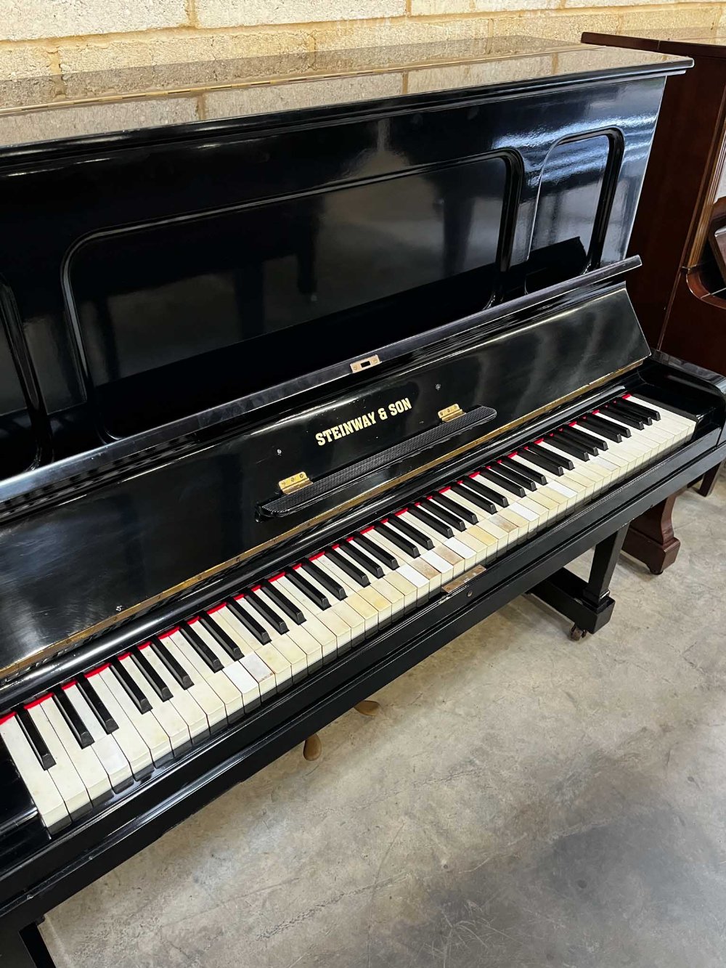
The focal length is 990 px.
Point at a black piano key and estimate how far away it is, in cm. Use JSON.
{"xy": [130, 686], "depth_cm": 114.3}
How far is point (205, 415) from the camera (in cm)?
124.7
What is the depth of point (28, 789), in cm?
106.0
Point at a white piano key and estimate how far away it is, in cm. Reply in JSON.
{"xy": [61, 765], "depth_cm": 107.7}
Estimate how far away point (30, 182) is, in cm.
104.1
